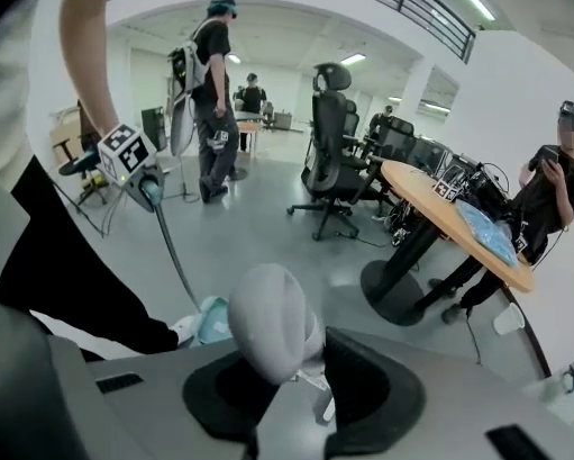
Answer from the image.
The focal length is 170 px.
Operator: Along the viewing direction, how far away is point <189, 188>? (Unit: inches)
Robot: About 76.5 inches.
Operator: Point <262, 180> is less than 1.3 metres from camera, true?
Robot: No.
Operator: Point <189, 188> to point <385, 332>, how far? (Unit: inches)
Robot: About 94.8 inches.
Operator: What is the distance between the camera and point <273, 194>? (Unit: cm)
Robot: About 204.4 centimetres.
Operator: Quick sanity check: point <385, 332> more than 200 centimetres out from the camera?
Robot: No.
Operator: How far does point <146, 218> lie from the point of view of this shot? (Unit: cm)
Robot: About 143.7 centimetres.
